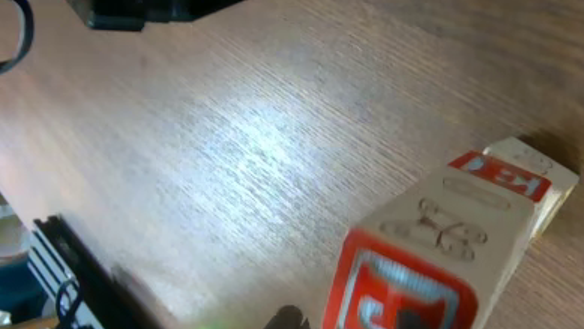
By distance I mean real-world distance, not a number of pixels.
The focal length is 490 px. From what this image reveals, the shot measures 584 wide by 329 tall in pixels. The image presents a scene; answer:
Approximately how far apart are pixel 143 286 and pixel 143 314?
2.6 centimetres

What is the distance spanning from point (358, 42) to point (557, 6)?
0.305 ft

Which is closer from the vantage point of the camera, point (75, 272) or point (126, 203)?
point (126, 203)

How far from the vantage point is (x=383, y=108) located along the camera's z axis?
0.762 feet

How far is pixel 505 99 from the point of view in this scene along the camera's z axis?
0.628ft

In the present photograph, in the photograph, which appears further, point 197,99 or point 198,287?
point 198,287

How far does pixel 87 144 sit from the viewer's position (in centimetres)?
44.1

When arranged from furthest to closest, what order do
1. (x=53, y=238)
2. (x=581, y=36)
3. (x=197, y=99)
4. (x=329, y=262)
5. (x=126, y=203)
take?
(x=53, y=238) → (x=126, y=203) → (x=197, y=99) → (x=329, y=262) → (x=581, y=36)

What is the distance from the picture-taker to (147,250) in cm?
39.7

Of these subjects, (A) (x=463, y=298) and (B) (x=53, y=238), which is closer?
(A) (x=463, y=298)

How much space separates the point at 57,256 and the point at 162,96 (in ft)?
0.693

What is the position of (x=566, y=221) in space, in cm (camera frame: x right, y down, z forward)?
(10.8, 2.3, 18.1)

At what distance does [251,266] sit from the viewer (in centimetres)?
31.5

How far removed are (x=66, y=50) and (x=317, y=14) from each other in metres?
0.285

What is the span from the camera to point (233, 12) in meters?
0.294

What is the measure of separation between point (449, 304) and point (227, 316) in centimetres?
26.8

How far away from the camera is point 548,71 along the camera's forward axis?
17.8 cm

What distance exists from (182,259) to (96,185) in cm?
12.6

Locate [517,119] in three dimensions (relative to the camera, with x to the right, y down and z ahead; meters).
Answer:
(0.092, -0.018, 0.189)

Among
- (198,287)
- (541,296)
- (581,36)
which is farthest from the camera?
(198,287)

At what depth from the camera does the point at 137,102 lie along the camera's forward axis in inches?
14.87

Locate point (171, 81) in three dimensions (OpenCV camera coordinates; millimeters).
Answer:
(-81, -57, 345)

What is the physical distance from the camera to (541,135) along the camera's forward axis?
184 millimetres
